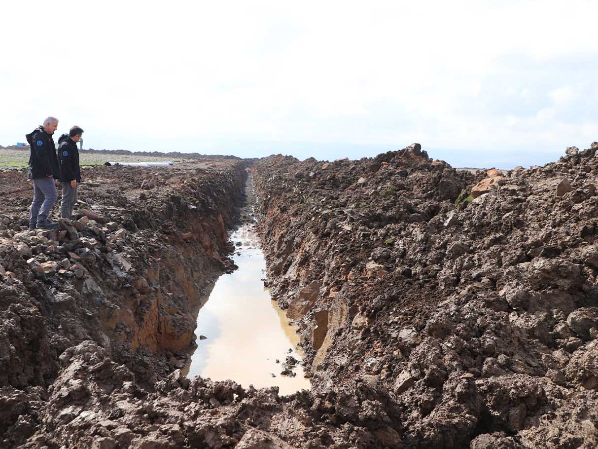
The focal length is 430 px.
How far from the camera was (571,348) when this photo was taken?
5.23 meters

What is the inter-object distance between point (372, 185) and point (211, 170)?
19.6 m

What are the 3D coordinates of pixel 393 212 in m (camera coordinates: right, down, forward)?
(2.56, -0.31, 11.70)

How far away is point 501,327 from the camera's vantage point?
18.1 feet

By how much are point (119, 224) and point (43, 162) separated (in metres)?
3.77

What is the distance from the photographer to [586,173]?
8.37 meters

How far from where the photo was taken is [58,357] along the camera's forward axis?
4978mm

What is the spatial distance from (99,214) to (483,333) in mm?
8999

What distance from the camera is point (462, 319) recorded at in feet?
18.7

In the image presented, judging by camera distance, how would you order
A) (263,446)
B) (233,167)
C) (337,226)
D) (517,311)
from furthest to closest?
(233,167)
(337,226)
(517,311)
(263,446)

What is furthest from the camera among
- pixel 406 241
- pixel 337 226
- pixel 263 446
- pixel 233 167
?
pixel 233 167

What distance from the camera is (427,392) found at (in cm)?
484

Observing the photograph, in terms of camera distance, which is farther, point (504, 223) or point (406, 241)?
point (406, 241)

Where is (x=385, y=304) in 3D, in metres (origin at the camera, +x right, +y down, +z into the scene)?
(1.51, 1.40, 7.56)

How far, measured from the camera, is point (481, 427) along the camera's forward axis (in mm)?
4443

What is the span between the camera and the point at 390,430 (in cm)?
431

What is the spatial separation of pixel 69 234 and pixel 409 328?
20.6ft

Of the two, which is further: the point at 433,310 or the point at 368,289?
the point at 368,289

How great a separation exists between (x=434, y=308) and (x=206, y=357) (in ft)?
16.3

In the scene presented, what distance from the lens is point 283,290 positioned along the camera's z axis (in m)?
12.9

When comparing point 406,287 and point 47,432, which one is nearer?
point 47,432

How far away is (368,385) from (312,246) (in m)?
8.13

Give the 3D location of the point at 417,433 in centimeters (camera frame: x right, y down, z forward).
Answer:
(119, 211, 435)
